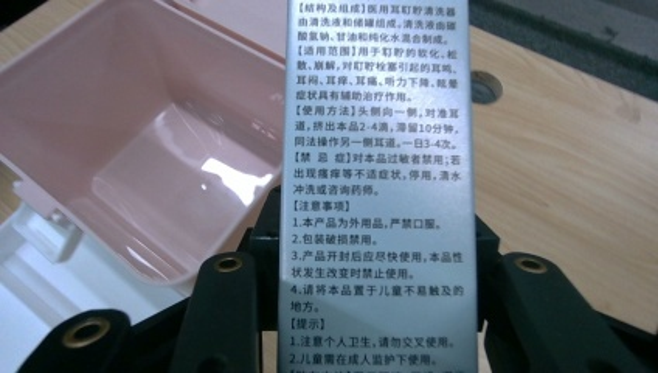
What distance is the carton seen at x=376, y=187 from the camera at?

2.8 in.

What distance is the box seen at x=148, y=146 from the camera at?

13.8 in.

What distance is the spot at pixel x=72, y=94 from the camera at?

11.1 in.

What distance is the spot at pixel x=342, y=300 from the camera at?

2.7 in.

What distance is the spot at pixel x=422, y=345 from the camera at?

2.7 in.

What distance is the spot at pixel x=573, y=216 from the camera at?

12.3 in.

